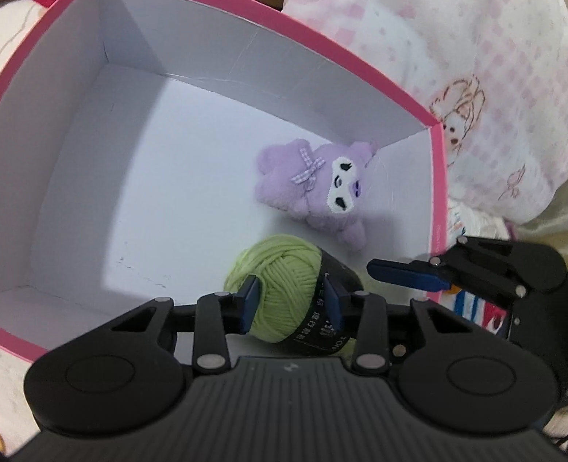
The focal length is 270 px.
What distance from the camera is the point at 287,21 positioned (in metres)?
0.12

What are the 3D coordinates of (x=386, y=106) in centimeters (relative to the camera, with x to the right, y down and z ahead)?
(7.7, -9.3, 17.9)

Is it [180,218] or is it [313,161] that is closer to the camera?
[180,218]

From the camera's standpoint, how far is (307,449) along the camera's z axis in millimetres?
37

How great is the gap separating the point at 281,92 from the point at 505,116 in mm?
288

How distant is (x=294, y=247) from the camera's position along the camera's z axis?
170 millimetres

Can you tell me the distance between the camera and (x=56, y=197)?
145 millimetres

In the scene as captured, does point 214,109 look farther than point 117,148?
Yes

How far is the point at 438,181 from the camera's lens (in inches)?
7.40

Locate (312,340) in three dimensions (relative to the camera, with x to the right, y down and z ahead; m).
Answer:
(0.017, 0.068, 0.158)

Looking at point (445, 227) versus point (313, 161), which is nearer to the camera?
point (445, 227)

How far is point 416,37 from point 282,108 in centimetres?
13.8

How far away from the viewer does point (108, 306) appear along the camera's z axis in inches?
6.24

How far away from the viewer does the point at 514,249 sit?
0.14m

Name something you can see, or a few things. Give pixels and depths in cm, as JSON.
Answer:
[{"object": "green yarn ball", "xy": [275, 286], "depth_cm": 15.9}, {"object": "pink-rimmed white box", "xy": [437, 176], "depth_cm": 18.9}, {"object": "purple plush toy", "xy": [311, 186], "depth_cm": 20.9}]

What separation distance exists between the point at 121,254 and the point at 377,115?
8.64 inches

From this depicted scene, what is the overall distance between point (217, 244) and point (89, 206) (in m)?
0.10

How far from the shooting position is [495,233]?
1.409 feet
